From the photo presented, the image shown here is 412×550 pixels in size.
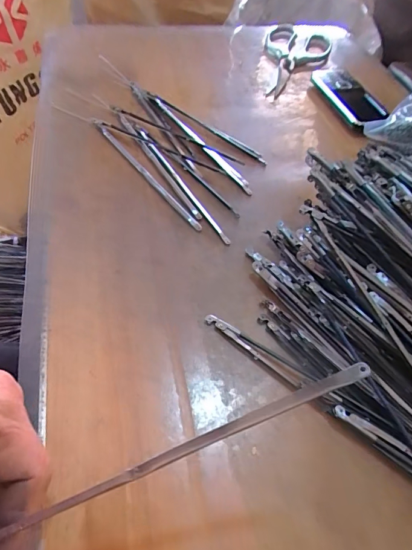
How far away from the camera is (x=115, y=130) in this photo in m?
0.389

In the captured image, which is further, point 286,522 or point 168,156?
point 168,156

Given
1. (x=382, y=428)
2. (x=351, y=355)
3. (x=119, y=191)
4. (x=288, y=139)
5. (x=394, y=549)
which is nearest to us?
(x=394, y=549)

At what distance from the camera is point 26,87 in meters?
0.770

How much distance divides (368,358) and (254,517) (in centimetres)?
12.4

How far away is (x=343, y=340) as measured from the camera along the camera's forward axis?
0.254m

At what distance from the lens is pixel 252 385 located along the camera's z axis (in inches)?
9.60

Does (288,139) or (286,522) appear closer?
(286,522)

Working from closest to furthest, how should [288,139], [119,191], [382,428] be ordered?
[382,428] < [119,191] < [288,139]

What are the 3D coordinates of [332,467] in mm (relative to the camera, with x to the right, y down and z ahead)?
(76, 116, 217)

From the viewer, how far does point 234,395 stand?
240 millimetres

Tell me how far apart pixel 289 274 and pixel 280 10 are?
871mm

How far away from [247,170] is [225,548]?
313mm

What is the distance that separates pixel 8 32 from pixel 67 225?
63.2cm

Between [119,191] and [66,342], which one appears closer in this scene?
[66,342]

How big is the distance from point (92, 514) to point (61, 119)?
37.8 cm

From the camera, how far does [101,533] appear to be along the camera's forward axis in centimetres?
19.0

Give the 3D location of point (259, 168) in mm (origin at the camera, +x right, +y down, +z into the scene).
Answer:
(56, -113, 381)

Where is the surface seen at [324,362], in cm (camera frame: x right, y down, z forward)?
(8.3, 6.2, 25.4)

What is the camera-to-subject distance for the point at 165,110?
413 millimetres

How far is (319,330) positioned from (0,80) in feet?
2.618

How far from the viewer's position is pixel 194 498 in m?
0.203

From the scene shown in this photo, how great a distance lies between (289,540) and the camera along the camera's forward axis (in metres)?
0.194
